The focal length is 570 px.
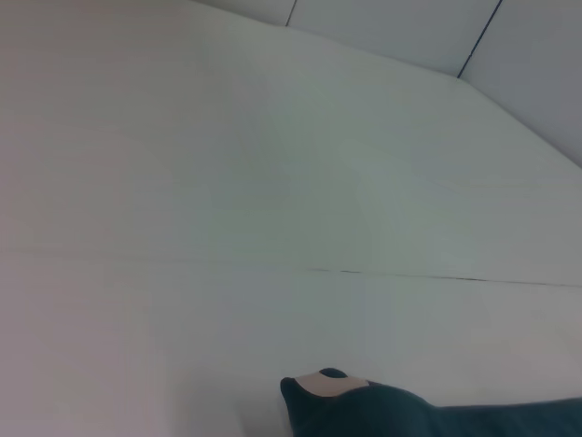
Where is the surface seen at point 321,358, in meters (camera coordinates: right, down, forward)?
(0.016, 0.073, 0.297)

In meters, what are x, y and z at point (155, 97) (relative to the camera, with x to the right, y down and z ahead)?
(-0.116, -0.104, 0.489)

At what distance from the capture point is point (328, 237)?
1.325 feet

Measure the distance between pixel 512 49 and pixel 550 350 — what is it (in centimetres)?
75.1

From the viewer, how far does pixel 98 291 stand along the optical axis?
27.4 centimetres

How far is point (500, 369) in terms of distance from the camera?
0.352 meters

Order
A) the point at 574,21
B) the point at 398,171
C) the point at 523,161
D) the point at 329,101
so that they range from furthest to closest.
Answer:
the point at 574,21 > the point at 523,161 > the point at 329,101 > the point at 398,171

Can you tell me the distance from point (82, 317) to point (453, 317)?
237mm

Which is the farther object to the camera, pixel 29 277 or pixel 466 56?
pixel 466 56

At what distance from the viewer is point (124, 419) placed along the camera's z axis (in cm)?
22.3

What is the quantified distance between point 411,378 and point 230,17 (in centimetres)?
64.6

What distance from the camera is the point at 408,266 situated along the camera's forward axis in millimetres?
415

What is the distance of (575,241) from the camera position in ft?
1.975

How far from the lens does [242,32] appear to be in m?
0.775

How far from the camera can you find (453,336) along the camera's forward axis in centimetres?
36.2

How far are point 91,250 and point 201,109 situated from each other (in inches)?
9.41

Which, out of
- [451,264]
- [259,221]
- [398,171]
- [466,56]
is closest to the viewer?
[259,221]

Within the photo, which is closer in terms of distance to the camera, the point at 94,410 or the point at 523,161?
the point at 94,410

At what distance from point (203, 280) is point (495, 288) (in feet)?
0.794

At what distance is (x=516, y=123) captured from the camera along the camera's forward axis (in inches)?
37.80

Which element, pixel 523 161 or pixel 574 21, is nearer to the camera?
pixel 523 161

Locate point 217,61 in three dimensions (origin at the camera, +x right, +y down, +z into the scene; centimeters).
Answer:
(-8.1, -17.5, 63.5)

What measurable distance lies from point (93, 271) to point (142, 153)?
139mm
